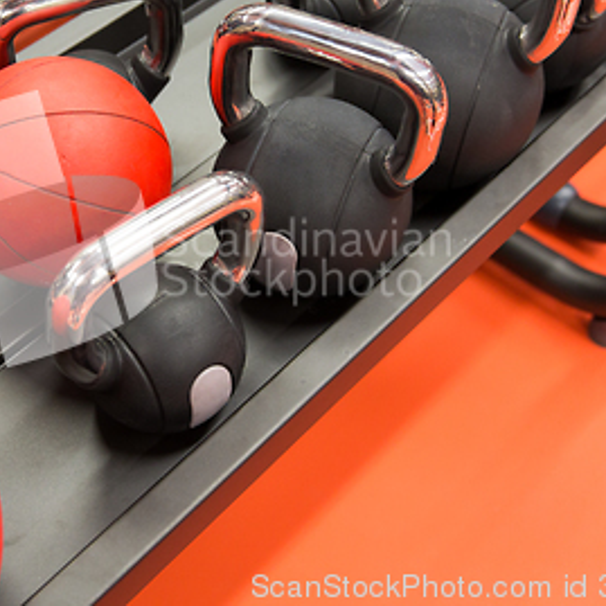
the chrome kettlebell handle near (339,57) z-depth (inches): 36.1
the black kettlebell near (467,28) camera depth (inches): 40.9
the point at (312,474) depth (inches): 56.0
